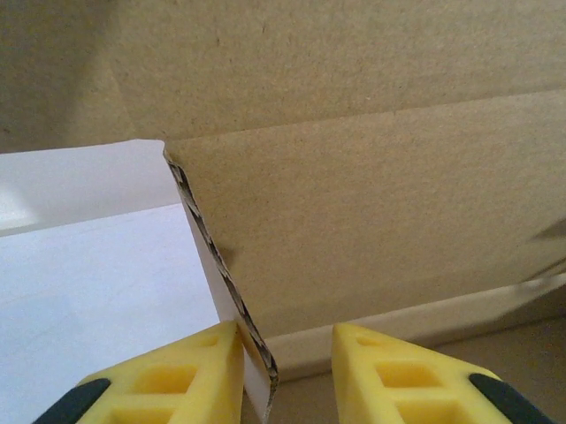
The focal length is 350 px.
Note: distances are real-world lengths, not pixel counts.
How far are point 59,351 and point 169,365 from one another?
0.836ft

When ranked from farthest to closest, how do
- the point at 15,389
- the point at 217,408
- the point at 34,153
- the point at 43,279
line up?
1. the point at 34,153
2. the point at 43,279
3. the point at 15,389
4. the point at 217,408

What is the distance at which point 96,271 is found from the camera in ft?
1.153

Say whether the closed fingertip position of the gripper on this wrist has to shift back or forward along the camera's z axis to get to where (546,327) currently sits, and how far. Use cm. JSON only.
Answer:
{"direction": "forward", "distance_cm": 16.4}

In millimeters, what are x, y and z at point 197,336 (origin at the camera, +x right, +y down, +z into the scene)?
(-20, 30, 82)

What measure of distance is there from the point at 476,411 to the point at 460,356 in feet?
0.713

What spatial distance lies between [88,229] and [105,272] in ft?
0.356

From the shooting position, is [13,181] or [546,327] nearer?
[546,327]

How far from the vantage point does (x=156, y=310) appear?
0.298 m

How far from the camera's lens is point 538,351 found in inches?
9.41

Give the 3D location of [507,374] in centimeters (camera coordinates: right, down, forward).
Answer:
(14.6, 10.7, 22.5)

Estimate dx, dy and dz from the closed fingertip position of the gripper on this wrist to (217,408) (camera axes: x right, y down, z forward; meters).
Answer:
(-0.013, 0.000, -0.032)

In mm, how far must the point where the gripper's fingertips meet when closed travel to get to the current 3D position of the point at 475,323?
199

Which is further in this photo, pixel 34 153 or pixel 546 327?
pixel 34 153

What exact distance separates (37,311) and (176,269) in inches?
4.82

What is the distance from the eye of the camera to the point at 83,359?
0.256m

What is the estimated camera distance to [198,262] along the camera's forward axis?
14.02 inches

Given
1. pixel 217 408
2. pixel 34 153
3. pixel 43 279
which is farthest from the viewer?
pixel 34 153

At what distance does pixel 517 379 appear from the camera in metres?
0.221

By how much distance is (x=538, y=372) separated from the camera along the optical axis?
22.4 centimetres

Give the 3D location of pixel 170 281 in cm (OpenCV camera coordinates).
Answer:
(-10.8, 6.7, 33.2)

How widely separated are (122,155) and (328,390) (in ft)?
1.270

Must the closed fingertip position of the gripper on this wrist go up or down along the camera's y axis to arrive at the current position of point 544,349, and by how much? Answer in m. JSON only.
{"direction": "down", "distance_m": 0.061}

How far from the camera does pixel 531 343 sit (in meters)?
0.245

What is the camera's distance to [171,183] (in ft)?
1.625

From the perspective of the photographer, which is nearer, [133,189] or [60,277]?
[60,277]

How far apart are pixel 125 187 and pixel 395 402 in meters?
0.486
